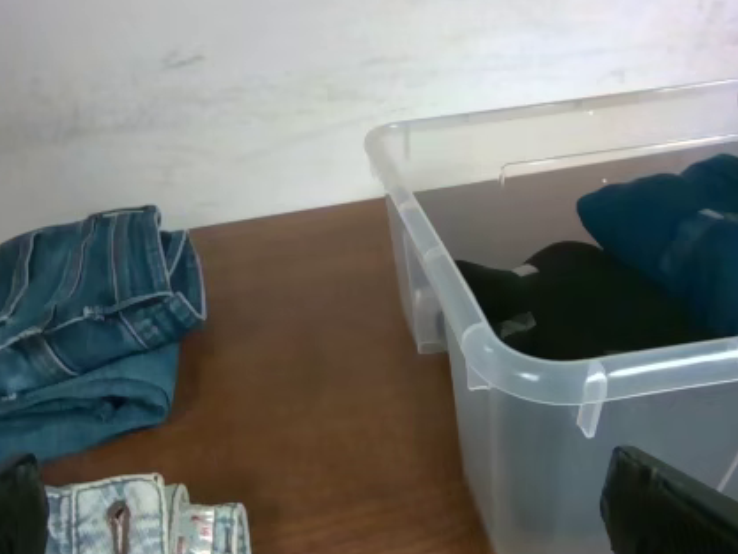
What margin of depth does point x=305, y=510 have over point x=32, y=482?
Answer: about 20.5 cm
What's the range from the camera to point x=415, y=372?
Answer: about 38.2 cm
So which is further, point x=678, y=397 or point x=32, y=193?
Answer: point x=32, y=193
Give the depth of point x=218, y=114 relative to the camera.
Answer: about 55.8 cm
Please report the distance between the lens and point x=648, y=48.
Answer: about 62.3 cm
